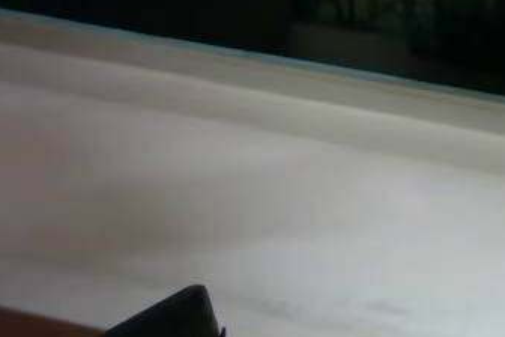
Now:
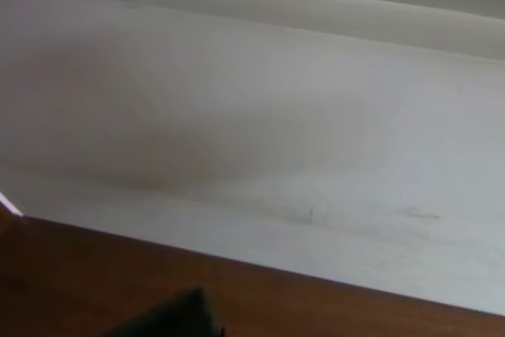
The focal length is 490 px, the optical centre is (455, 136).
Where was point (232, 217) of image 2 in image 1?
hidden
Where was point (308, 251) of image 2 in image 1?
out of view
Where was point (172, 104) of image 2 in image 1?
[152, 196]
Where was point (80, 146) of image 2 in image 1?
[51, 232]
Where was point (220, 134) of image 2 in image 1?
[197, 225]
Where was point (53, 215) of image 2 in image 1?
[7, 302]
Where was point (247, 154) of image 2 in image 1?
[222, 245]
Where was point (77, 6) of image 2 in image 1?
[73, 104]
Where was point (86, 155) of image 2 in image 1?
[56, 241]
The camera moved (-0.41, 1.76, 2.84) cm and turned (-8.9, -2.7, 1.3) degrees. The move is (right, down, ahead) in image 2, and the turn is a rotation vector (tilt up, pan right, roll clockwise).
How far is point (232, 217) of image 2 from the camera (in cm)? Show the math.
In image 1: hidden, so can't triangulate
Estimated depth ≈ 52.8 cm
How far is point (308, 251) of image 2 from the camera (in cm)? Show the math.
In image 1: out of view, so can't triangulate
Estimated depth ≈ 55.1 cm
